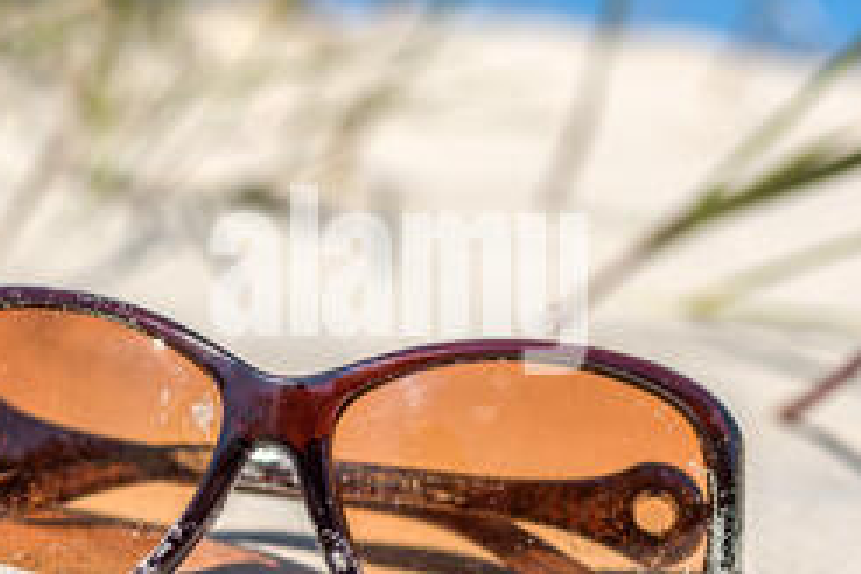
What does the sunglasses nose bridge at pixel (281, 414) measure across (metres)?
Answer:
Roughly 0.014 m
Estimate how far from the lens the sunglasses frame at pixel (313, 463) is. Measure in metres.
Answer:
Roughly 0.283 m
